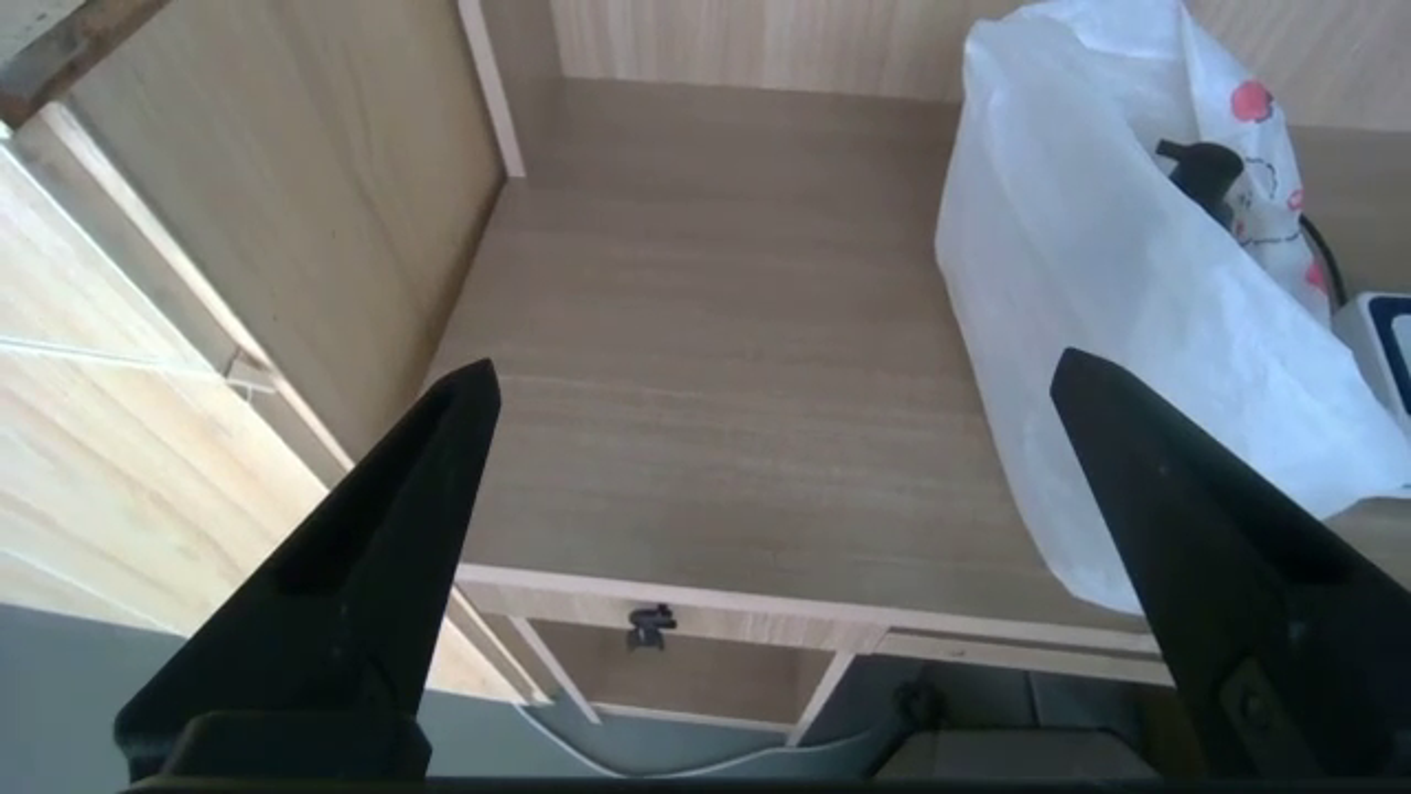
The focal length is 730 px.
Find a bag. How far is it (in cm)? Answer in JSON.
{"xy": [1090, 263], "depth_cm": 32.0}
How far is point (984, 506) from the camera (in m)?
0.438
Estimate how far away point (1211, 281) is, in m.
0.279
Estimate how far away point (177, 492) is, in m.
0.493
